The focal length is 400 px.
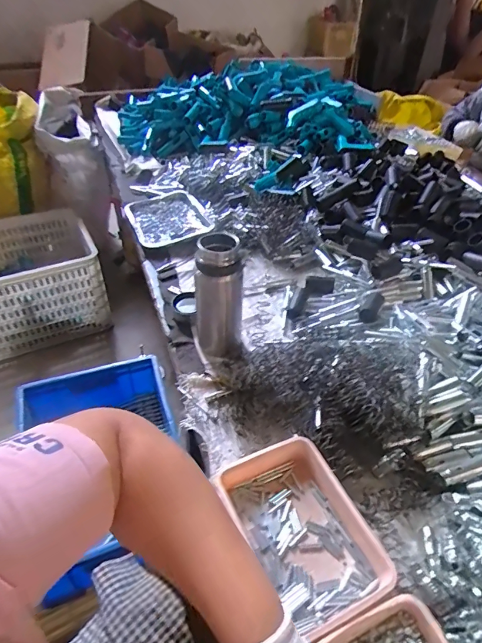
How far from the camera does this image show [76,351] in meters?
1.564

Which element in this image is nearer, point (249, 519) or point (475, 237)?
point (249, 519)

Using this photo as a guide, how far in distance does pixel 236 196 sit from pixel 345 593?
975 millimetres

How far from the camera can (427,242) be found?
2.728ft

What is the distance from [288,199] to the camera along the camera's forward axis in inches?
40.41

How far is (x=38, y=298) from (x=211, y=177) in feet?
2.445

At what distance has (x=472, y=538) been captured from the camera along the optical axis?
47.4cm

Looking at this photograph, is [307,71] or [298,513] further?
[307,71]

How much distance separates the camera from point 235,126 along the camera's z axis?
131.7 cm

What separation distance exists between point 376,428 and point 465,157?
4.896 ft

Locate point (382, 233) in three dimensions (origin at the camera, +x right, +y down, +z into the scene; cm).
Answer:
(32.0, -19.9, 89.7)

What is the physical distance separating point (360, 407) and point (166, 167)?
107.3 centimetres

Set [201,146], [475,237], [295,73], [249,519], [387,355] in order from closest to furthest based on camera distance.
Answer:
[249,519], [387,355], [475,237], [201,146], [295,73]

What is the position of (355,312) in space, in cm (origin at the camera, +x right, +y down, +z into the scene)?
(21.6, -1.7, 75.4)

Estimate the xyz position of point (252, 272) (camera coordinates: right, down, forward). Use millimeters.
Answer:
(27, -113, 924)

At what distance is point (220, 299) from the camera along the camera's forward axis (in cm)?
65.3

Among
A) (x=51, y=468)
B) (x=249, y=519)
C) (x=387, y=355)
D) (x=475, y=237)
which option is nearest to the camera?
(x=51, y=468)

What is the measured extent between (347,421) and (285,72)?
59.80 inches

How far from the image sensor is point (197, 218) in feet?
3.499

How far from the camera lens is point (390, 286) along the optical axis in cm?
82.5

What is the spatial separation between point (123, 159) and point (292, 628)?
1.430 metres

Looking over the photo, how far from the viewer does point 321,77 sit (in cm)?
167.9

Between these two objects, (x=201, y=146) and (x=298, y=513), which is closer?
(x=298, y=513)
